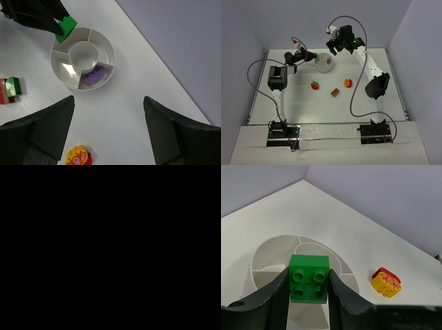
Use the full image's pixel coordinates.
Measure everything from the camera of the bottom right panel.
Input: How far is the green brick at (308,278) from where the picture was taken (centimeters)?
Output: 13.5 cm
